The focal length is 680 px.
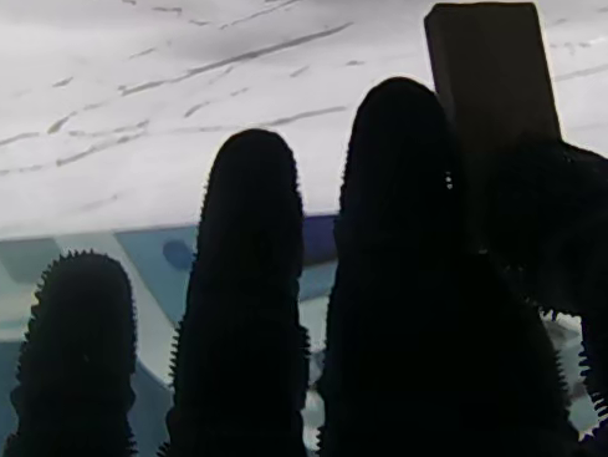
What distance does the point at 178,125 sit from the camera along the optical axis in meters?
0.194

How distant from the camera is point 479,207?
0.100 meters

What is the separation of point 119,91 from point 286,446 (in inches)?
3.73

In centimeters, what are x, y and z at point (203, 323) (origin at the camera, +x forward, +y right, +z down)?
(11.8, -1.6, 1.6)

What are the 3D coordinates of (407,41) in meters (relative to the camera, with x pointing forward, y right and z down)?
(0.150, 0.023, -0.042)

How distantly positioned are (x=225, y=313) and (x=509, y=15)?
0.069 meters

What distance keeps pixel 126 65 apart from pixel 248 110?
0.145 ft

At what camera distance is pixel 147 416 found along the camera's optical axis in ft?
1.779

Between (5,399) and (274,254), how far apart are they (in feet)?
1.505

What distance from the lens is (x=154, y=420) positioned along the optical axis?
54.1 centimetres

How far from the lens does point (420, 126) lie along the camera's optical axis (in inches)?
4.17

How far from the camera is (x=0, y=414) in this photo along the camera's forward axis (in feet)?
1.686

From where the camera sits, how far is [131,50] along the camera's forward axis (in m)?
0.141

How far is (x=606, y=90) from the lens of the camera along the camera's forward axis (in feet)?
0.670

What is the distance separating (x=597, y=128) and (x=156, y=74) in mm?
183

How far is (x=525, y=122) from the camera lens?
0.105 metres

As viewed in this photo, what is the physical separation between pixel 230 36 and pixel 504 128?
62 millimetres

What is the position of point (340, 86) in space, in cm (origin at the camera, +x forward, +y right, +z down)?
(17.6, 1.0, -3.7)
